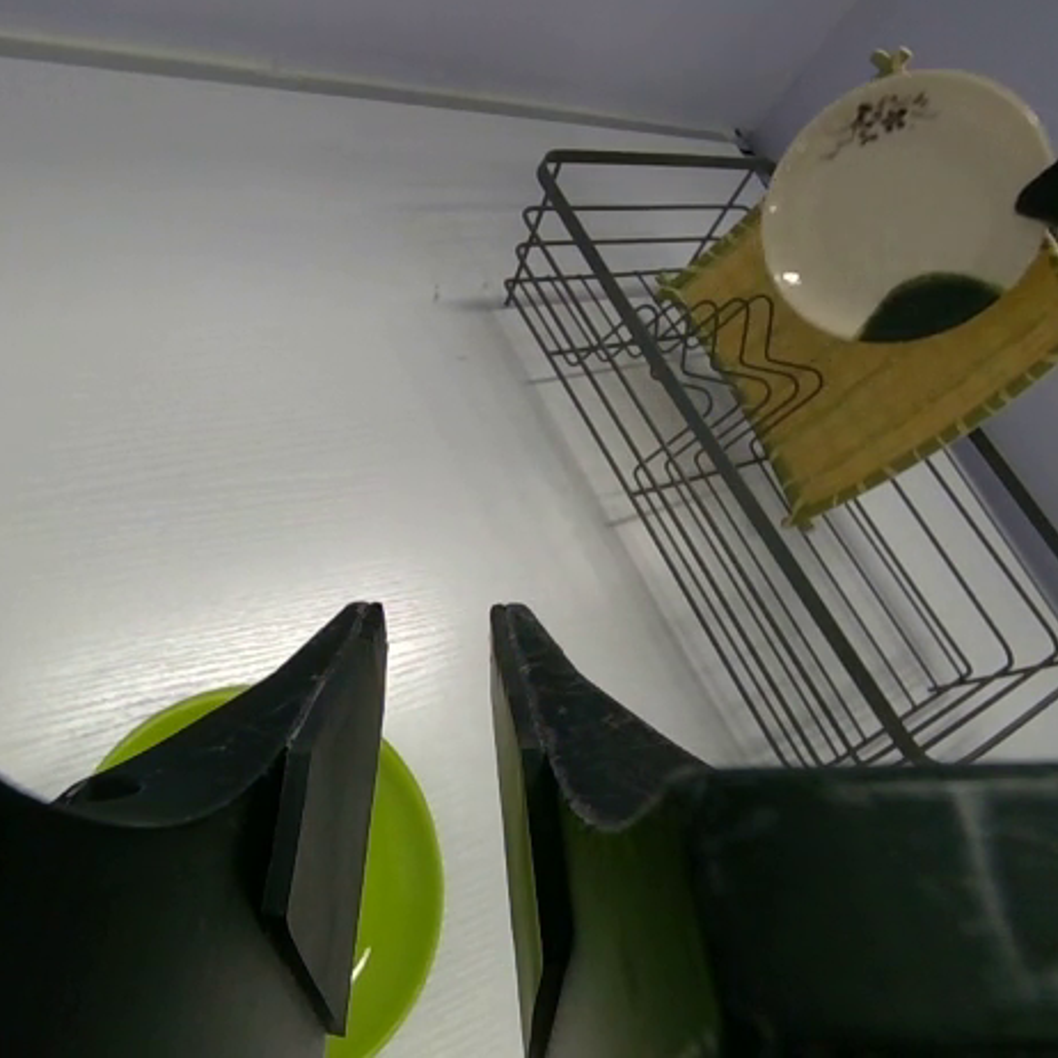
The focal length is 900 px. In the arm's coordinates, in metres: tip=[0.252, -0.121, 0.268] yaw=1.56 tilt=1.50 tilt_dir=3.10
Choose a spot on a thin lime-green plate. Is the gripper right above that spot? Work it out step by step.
Thin lime-green plate: at (399, 933)
Spot straight below the gripper: (177, 907)
Gap right in the picture ≈ 0.086 m
Gap up in the picture ≈ -0.005 m
Picture right, in the arm's axes = (cos(yaw), sin(yaw)) = (cos(1.56), sin(1.56)) = (0.011, 1.000)
Picture up, in the arm's axes = (-sin(yaw), cos(yaw)) = (-1.000, 0.011)
Move = gap right · picture right + gap up · picture up = 0.086 · (0.011, 1.000) + (-0.005) · (-1.000, 0.011) = (0.006, 0.086) m
New position = tip + move = (0.252, -0.121) + (0.006, 0.086) = (0.258, -0.035) m
Length of the move = √(0.006² + 0.086²) = 0.086 m
Lined up (within 0.02 m)? 0.086 ≥ 0.02, so no
